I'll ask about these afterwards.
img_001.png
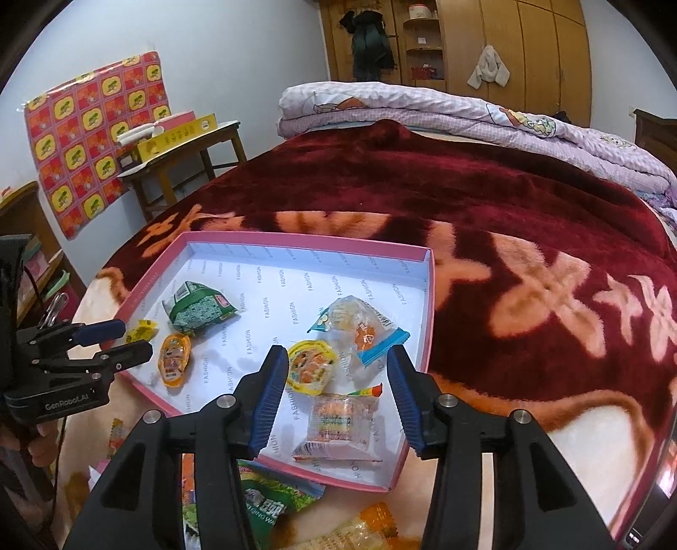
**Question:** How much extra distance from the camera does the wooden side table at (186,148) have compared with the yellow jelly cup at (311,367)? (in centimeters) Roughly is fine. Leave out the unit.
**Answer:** 78

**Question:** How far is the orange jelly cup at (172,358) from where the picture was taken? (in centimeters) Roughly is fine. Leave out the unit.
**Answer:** 17

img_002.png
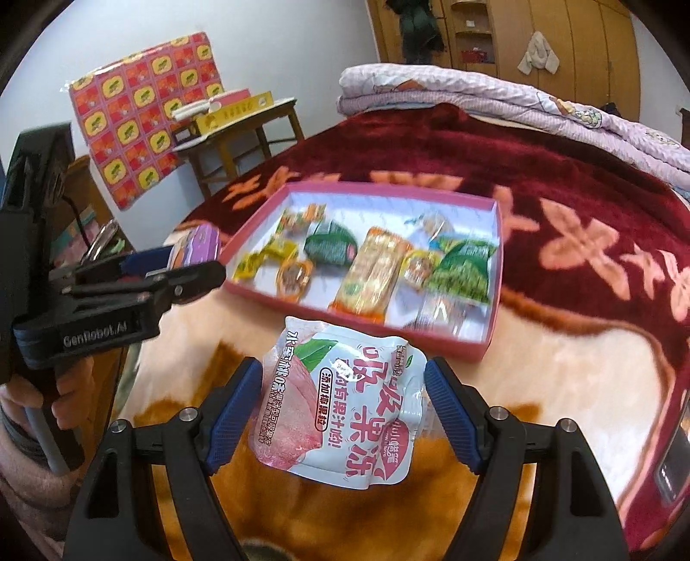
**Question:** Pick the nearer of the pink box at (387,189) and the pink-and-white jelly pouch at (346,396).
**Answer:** pink-and-white jelly pouch

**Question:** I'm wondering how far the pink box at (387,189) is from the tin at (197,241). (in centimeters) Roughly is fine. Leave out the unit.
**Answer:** 22

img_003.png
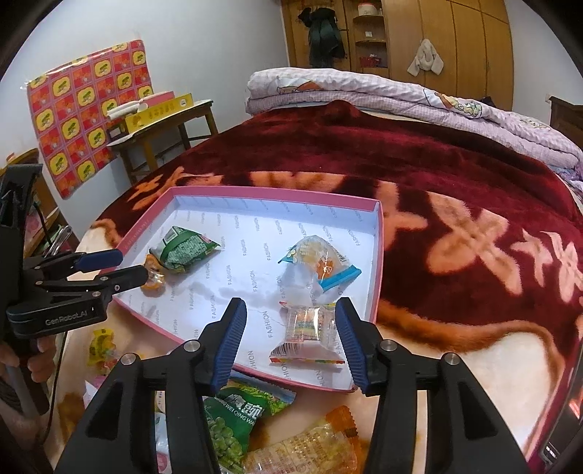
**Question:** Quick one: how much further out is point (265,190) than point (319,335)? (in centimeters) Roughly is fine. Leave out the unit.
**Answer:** 11

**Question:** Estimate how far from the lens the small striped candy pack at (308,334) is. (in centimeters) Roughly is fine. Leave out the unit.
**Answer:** 14

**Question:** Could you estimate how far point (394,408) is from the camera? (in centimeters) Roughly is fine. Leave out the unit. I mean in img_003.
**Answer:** 5

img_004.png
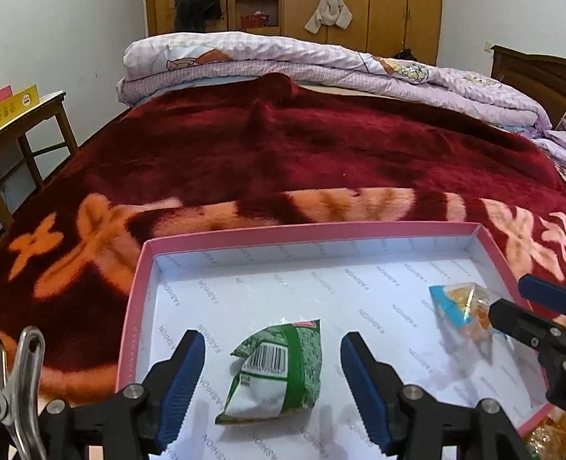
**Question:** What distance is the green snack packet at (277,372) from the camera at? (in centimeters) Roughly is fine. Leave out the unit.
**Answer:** 12

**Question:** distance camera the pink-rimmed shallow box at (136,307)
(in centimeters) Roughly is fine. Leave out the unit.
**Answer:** 14

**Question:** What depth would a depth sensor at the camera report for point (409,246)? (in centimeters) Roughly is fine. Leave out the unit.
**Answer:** 21

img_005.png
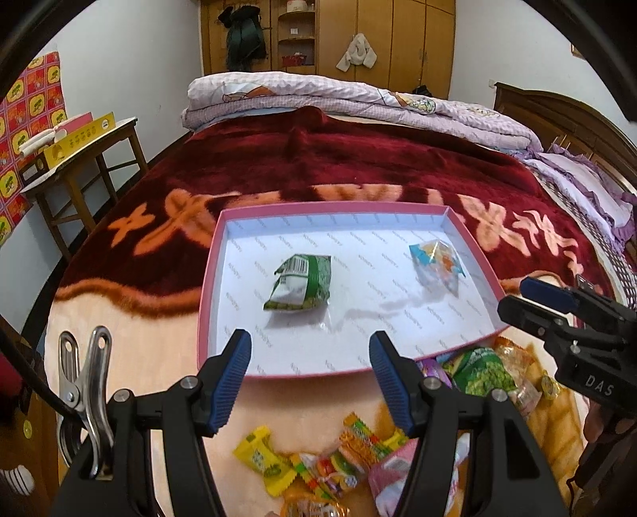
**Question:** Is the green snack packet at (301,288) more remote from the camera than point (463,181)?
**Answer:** No.

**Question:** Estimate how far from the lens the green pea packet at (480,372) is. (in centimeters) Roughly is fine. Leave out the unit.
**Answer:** 14

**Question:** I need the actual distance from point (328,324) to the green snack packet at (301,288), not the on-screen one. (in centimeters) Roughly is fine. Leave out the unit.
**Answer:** 4

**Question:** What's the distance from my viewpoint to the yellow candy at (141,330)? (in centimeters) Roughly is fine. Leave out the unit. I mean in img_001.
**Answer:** 20

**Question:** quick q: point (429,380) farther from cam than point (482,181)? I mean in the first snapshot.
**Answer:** No.

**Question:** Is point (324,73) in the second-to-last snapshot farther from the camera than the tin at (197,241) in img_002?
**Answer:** Yes.

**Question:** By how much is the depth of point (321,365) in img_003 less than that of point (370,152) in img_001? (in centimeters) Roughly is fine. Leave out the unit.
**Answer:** 37

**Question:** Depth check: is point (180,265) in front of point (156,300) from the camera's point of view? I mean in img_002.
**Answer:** No.

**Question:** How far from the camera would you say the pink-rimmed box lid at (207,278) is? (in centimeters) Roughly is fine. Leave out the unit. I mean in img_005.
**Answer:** 19

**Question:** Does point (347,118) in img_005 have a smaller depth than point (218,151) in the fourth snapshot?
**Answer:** No.

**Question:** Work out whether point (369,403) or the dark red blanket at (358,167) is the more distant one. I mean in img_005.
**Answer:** dark red blanket at (358,167)

